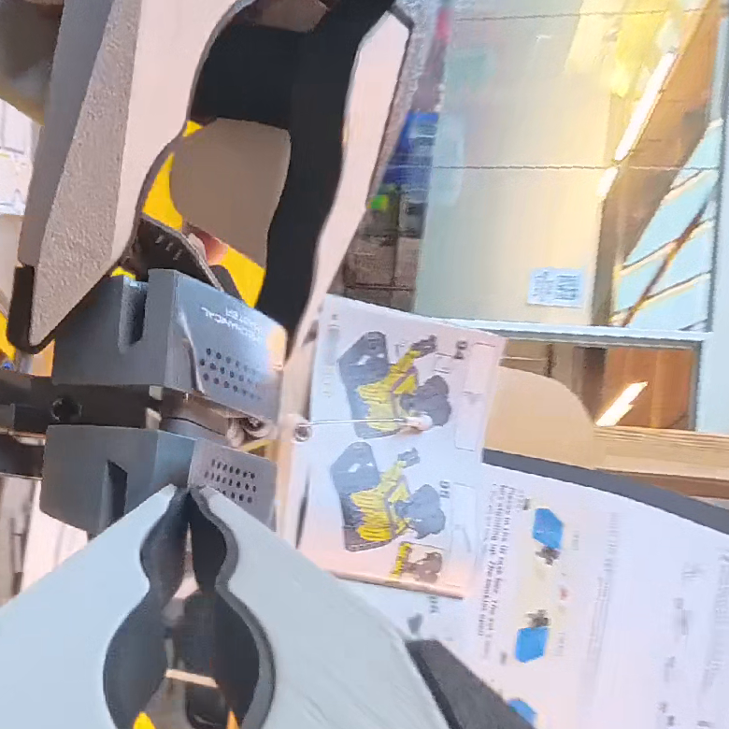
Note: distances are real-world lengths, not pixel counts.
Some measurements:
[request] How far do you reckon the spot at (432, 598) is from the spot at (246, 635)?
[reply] ~419 millimetres
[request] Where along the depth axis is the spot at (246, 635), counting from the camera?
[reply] ~92 millimetres
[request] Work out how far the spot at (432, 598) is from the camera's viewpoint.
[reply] ~489 millimetres
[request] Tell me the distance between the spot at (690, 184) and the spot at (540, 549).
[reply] ~4782 millimetres
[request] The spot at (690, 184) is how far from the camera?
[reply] ~4966 millimetres
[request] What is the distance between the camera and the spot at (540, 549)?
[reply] ~539 millimetres
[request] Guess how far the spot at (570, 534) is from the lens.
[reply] ~552 millimetres
